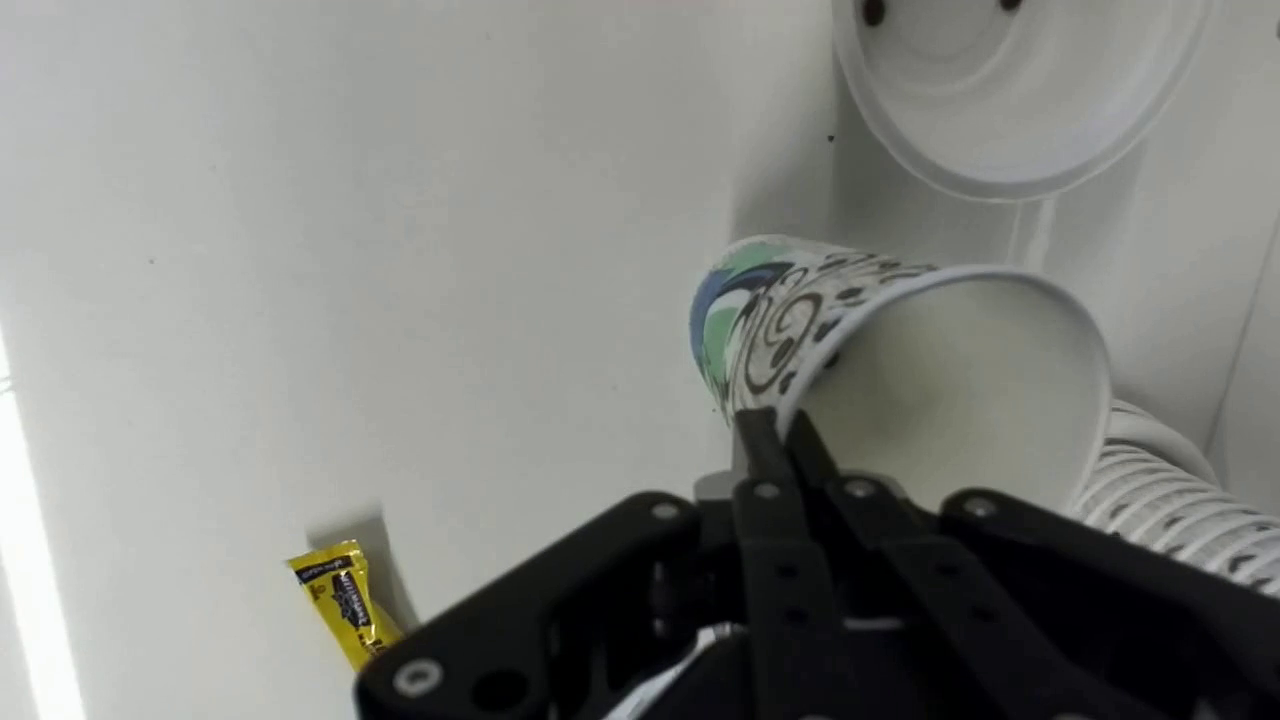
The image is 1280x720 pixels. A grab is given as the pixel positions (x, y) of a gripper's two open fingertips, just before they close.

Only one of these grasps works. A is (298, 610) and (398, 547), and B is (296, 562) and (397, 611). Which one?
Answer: A

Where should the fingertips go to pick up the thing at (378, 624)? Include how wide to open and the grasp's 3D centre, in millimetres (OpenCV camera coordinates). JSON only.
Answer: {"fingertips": [[293, 611], [401, 564]], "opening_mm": 47, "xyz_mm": [-123, 93, 304]}

